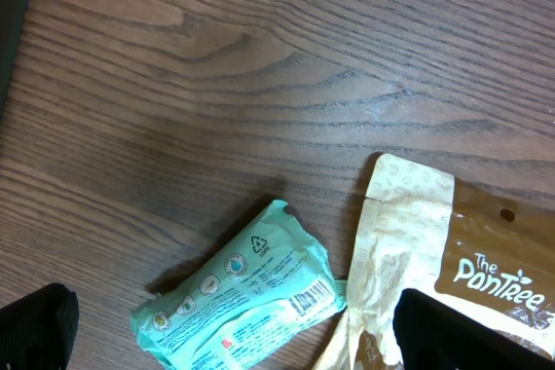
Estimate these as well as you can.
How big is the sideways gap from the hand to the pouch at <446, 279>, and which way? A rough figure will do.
11 centimeters to the right.
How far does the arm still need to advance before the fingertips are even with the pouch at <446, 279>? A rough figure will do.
6 centimeters.
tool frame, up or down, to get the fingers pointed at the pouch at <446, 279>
Down.
